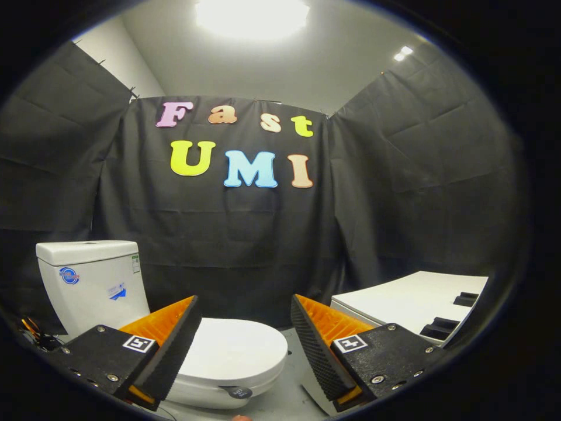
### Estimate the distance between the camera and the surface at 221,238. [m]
approximately 1.109 m

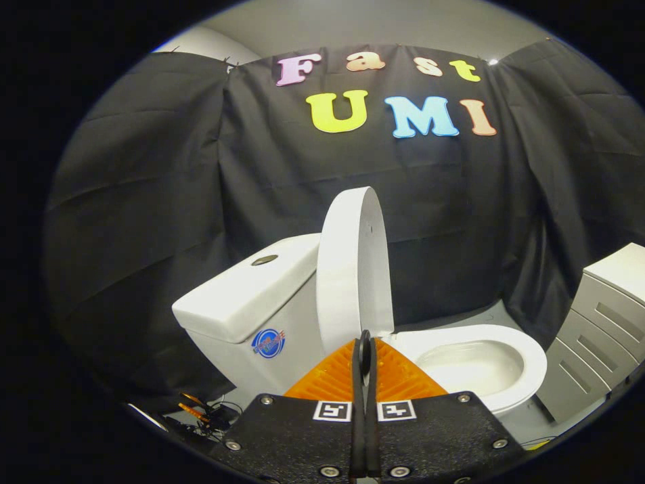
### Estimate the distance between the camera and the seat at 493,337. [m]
approximately 0.345 m

